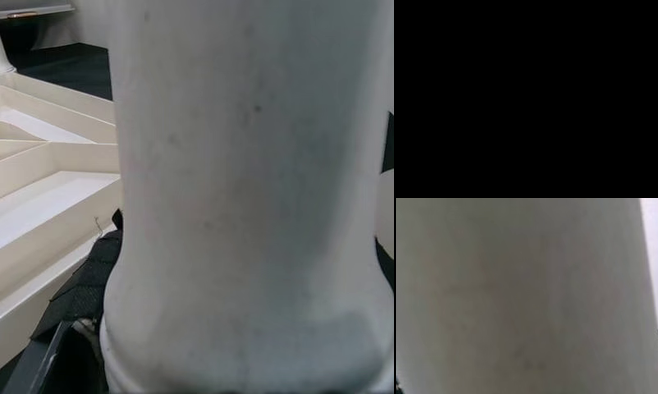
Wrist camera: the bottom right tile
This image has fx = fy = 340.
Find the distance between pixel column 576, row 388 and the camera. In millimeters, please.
54 millimeters.
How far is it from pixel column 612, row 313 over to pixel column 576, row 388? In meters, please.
0.013 meters.
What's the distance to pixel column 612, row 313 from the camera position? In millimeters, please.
53 millimeters.
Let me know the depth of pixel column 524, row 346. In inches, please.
2.0 inches.
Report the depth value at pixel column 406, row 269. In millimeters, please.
50 millimeters.
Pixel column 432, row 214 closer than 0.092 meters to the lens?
Yep.
